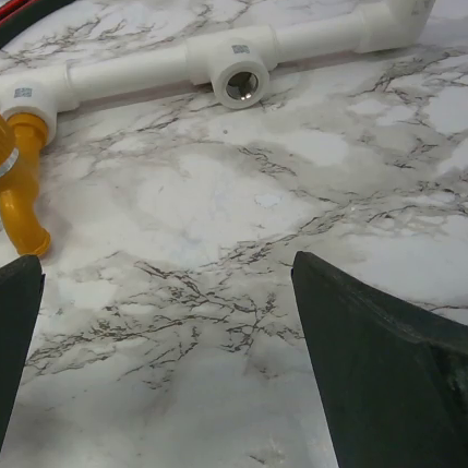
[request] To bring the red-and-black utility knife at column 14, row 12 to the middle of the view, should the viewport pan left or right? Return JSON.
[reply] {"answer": "left"}
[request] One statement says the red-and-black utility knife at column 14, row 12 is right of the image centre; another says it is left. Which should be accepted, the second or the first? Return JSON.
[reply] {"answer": "the second"}
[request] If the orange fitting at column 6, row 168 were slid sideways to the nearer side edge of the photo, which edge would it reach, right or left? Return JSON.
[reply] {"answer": "left"}
